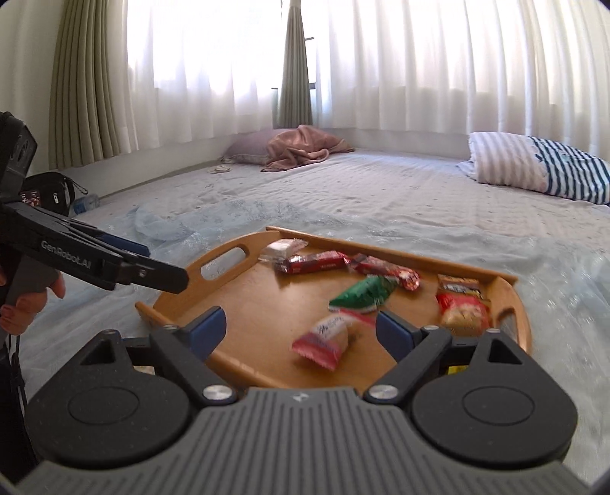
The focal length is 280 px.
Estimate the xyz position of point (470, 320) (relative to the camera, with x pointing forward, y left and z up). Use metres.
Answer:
(0.199, -0.140, -0.065)

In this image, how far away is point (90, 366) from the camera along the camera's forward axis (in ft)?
0.180

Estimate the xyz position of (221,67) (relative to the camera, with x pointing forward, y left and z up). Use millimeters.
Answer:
(1179, 395, 857)

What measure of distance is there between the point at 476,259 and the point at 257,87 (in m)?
1.463

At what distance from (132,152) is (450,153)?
157.8cm

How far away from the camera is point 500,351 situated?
0.231 ft

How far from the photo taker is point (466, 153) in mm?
1326

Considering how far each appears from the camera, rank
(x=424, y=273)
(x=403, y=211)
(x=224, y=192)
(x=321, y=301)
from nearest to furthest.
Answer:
(x=321, y=301) < (x=424, y=273) < (x=403, y=211) < (x=224, y=192)

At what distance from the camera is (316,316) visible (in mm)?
279

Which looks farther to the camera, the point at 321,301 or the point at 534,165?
the point at 534,165

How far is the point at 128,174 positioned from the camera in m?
0.987

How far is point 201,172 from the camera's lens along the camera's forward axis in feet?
3.884

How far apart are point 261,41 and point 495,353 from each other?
5.844 feet

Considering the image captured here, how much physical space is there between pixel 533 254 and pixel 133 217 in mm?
819

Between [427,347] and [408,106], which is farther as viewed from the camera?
[408,106]

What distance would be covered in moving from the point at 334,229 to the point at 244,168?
0.819 meters

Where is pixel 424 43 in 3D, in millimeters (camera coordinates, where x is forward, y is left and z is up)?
(1194, -684, 1101)

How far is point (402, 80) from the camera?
4.470 ft

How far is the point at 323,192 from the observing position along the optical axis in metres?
0.750

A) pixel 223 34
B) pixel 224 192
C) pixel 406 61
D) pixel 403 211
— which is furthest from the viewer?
pixel 406 61

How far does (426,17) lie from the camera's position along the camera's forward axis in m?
1.103

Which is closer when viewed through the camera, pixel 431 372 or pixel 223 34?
pixel 431 372

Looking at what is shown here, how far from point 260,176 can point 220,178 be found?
15.5 cm
